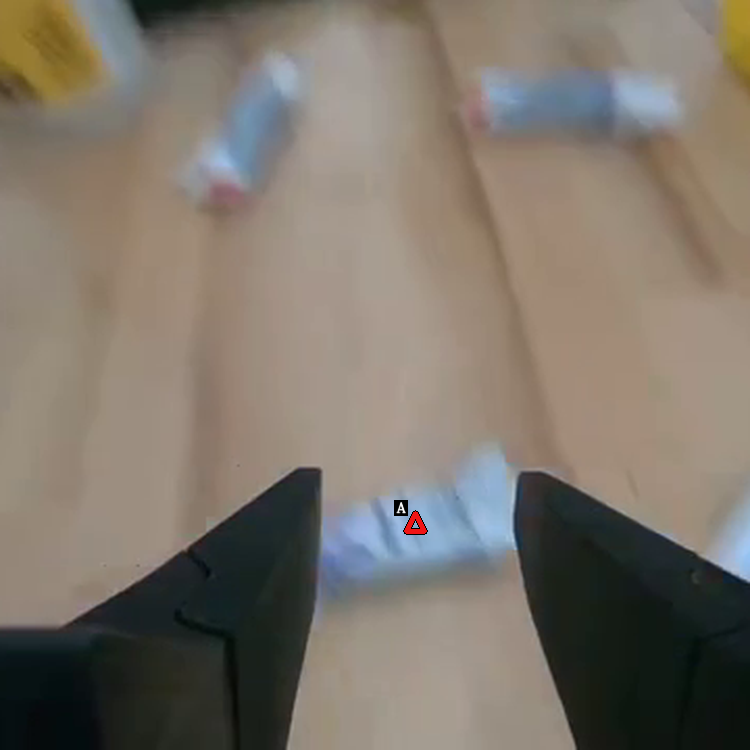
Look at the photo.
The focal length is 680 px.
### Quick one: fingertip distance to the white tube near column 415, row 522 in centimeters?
About 10.7 centimetres.

